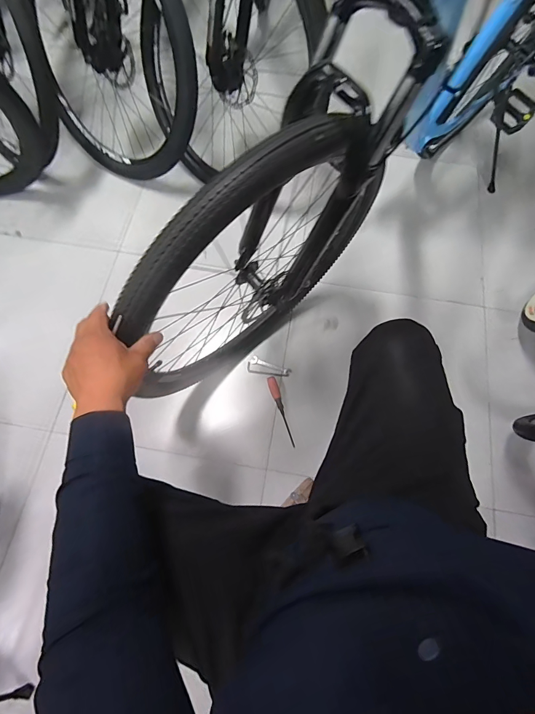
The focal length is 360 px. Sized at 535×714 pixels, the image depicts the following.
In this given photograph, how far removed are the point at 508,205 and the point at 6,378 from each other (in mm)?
1753

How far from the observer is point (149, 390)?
71.3 centimetres

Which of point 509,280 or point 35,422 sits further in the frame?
point 509,280

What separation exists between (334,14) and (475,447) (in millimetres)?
985

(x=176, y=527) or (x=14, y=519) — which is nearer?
(x=176, y=527)

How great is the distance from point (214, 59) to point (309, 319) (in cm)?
75.6

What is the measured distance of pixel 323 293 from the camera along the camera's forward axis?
1.12 m

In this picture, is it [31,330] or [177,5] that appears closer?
[177,5]

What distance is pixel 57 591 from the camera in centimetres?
33.5

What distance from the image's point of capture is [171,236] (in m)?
0.43

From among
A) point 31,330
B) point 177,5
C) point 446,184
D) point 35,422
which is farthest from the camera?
point 446,184

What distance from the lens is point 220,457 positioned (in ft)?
3.01

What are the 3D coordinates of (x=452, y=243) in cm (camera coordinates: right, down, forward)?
(60.8, -37.2, 116.7)

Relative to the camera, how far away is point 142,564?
0.37 metres

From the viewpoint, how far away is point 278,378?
1037 millimetres

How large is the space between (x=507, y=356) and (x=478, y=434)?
0.28 m

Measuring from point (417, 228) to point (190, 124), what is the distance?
30.70 inches

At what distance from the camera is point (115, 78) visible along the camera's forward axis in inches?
42.02

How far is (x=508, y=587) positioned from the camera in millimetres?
332

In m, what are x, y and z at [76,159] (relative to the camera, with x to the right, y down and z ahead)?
(-0.670, -0.693, 1.248)

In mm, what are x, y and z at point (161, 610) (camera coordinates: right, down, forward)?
(-104, 249, 350)

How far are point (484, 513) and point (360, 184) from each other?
876mm

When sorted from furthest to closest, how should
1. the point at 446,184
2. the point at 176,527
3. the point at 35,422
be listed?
the point at 446,184, the point at 35,422, the point at 176,527
